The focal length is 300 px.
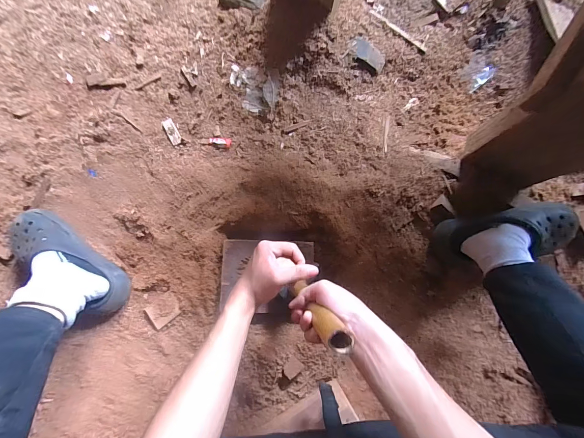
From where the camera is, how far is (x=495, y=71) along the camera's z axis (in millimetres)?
753

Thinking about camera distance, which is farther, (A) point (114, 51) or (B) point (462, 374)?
(A) point (114, 51)

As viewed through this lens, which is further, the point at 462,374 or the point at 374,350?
the point at 462,374

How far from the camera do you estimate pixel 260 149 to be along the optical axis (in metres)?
0.646

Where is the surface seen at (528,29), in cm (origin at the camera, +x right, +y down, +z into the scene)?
(59.8, -48.0, 75.4)

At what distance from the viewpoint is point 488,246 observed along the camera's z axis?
0.517 meters

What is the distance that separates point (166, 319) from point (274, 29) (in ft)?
2.139

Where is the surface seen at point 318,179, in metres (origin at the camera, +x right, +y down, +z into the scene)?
(0.056, -0.086, 0.637)

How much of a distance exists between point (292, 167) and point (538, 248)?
1.587 feet

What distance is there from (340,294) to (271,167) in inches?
13.47

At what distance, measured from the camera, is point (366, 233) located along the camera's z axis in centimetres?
61.2

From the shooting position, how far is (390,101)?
27.48 inches

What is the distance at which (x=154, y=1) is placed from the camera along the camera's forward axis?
0.732m

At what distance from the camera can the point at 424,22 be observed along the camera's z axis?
751mm

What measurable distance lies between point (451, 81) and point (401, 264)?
0.487m

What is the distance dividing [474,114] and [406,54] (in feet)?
0.734

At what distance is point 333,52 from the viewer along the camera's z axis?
66.1cm

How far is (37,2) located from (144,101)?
34.9 centimetres

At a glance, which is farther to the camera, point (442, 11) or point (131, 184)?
point (442, 11)

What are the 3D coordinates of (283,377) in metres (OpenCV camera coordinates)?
(-0.017, 0.304, 0.572)

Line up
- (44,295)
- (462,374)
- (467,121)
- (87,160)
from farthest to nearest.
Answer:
(467,121)
(87,160)
(462,374)
(44,295)

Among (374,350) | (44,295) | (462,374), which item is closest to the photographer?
(374,350)

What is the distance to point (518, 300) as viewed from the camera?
43.6 centimetres
